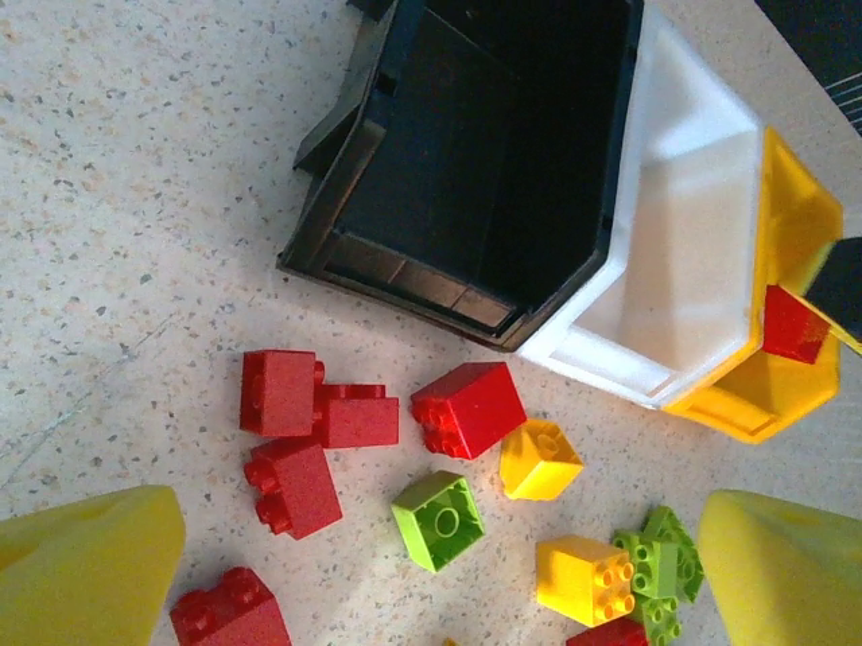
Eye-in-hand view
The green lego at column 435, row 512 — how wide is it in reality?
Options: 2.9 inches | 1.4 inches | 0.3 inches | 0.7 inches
1.4 inches
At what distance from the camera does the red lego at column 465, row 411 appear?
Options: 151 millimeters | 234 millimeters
234 millimeters
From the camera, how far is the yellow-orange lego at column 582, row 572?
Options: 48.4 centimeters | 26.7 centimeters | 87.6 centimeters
26.7 centimeters
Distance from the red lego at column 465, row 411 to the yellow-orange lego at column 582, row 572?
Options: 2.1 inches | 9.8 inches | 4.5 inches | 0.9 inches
4.5 inches
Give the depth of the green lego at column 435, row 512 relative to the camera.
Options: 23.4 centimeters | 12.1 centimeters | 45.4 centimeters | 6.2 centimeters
23.4 centimeters
